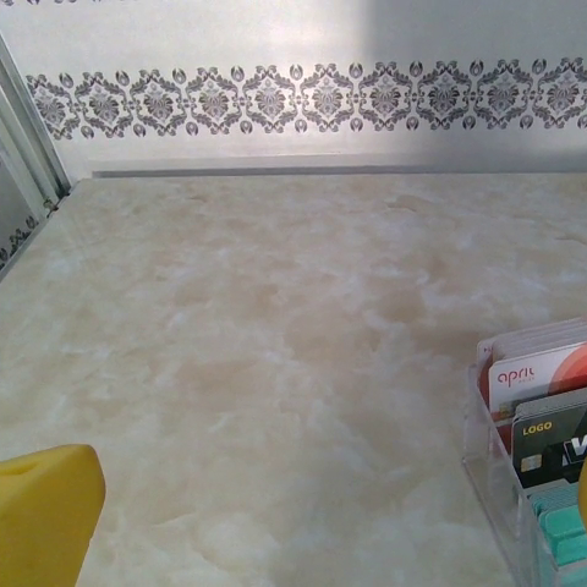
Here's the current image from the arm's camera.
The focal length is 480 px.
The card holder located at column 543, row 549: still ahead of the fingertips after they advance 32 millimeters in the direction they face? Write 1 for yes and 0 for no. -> 1
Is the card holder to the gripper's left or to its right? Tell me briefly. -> Easy: right.
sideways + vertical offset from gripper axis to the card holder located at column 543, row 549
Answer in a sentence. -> It's 91 millimeters to the right and 122 millimeters down in the gripper's frame.
